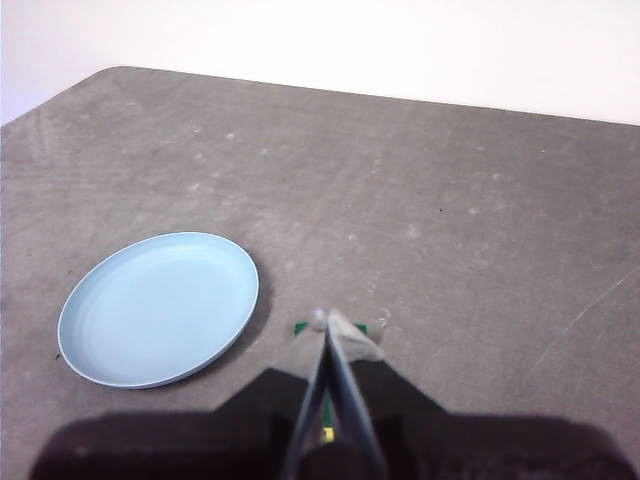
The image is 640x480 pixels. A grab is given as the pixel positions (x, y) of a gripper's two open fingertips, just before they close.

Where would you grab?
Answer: [[119, 407], [133, 339]]

